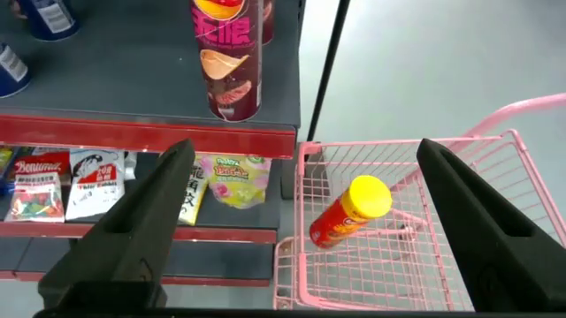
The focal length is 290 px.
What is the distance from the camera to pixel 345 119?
5.340ft

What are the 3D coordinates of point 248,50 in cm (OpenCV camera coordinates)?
(-2.8, -9.9, 25.6)

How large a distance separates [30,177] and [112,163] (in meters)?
0.190

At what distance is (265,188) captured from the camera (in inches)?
27.29

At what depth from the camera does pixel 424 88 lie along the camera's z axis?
1872mm

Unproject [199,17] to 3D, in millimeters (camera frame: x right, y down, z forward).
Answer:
(-66, -117, 233)

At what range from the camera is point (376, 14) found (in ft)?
6.898

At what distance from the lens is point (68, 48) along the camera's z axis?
0.401m

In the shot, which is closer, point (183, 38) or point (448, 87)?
point (183, 38)

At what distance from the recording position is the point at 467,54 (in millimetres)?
2110

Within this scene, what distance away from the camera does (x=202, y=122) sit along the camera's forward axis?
346 mm

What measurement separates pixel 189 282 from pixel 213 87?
934 mm

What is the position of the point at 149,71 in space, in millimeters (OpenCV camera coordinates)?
(-176, -123, 389)

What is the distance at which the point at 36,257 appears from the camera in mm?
1017

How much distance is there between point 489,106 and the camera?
1863 millimetres

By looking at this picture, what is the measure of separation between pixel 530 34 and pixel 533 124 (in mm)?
1055

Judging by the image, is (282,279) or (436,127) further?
(436,127)

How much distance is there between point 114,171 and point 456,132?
69.46 inches

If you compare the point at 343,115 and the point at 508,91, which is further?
the point at 508,91

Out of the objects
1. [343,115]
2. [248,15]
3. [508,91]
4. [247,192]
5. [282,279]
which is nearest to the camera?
[248,15]

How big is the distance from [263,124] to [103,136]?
0.652 feet

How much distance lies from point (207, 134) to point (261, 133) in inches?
2.59

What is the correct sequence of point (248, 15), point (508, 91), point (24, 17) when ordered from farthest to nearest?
point (508, 91) → point (24, 17) → point (248, 15)
